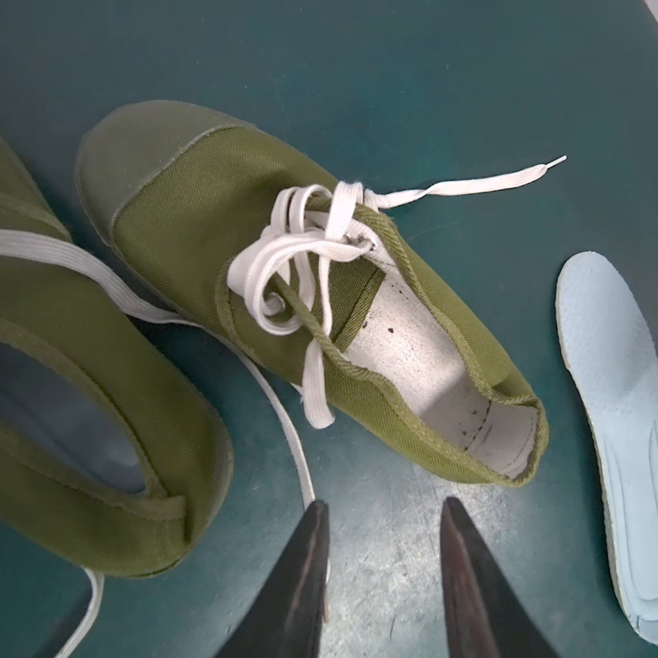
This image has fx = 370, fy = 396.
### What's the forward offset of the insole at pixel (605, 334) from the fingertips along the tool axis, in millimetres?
Approximately 172 millimeters.

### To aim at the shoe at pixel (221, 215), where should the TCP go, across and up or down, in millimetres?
Approximately 73 millimeters left and 52 millimeters up.

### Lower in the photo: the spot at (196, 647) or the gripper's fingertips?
In the photo, the spot at (196, 647) appears lower than the gripper's fingertips.

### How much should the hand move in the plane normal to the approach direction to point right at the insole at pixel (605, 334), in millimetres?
It's 162 millimeters right and 42 millimeters down in the gripper's frame.

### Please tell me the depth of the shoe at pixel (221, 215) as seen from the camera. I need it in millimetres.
Looks like 167 millimeters.

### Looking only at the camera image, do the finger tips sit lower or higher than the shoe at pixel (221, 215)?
In the camera image, the finger tips appear lower than the shoe at pixel (221, 215).

